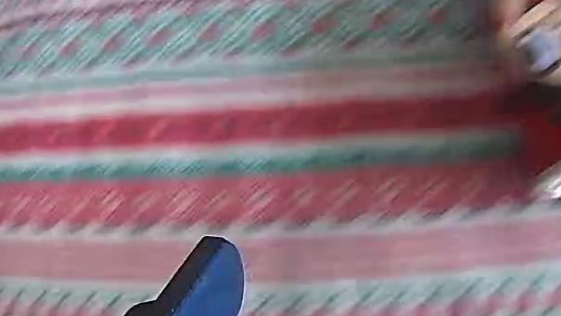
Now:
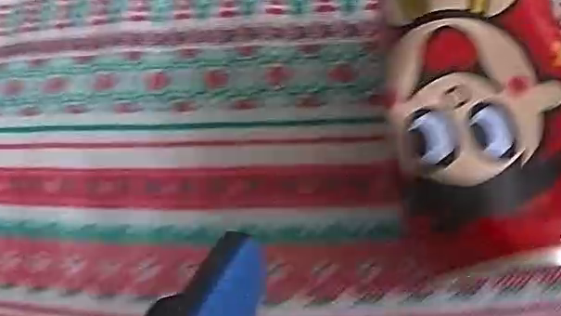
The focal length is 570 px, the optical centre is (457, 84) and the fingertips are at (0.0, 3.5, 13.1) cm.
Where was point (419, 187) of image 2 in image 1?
[531, 91]
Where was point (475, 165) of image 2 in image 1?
out of view
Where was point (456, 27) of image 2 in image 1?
out of view
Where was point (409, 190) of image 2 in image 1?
[516, 103]
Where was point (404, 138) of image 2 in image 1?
[514, 53]
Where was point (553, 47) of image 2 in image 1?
out of view
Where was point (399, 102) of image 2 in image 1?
[506, 25]
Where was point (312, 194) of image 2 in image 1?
[422, 119]
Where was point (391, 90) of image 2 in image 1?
[499, 15]
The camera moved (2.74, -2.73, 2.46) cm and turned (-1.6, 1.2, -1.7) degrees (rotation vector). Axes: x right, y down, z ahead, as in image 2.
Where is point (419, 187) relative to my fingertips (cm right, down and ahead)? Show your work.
Same point in image 1: (531, 91)
Lens distortion: small
With the camera's turn undone = (531, 91) rotated by (1.6, -1.2, 1.7) degrees = (519, 77)
Disparity in y = 77 - 187 = -110 px
Pixels from centre = 77 - 84 = -7 px
Depth = (focal length · move down - pixels from centre · move ahead) / disparity = (570 · (-2.73) - (-7) · 2.46) / (-110) = (-1556.1 - (-17.22)) / (-110) = -1538.88 / (-110) = 14.0 cm
Right of the camera = (x - centre x) · depth / focal length = (419 - 457) · 14.0 / 570 = -0.9 cm
Down from the camera = (y - centre y) · depth / focal length = (187 - 84) · 14.0 / 570 = 2.5 cm
From the fingertips = (right, down, depth) - fingertips = (-0.9, 2.5, 14.0) - (0.0, 3.5, 13.1) = (-0.9, -1.0, 0.9) cm
Would closing now pinch that exact spot? maybe
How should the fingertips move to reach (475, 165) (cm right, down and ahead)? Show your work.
Same point in image 1: out of view, so can't triangulate
Estimated depth ≈ 13.5 cm
Right of the camera = (x - centre x) · depth / focal length = (475 - 457) · 13.5 / 570 = 0.4 cm
Down from the camera = (y - centre y) · depth / focal length = (165 - 84) · 13.5 / 570 = 1.9 cm
From the fingertips = (right, down, depth) - fingertips = (0.4, 1.9, 13.5) - (0.0, 3.5, 13.1) = (0.4, -1.6, 0.4) cm
Would closing now pinch that exact spot? maybe
